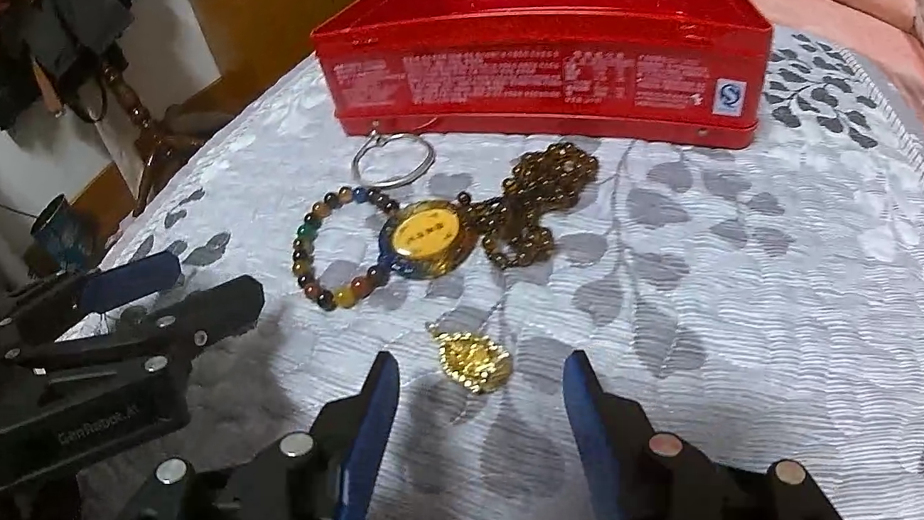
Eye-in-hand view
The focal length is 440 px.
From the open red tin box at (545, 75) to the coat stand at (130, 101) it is 154.7 centimeters.
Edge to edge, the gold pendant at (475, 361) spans 1.8 centimeters.
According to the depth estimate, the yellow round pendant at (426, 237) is 17.2 centimeters from the camera.
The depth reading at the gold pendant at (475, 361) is 13.7 centimeters.
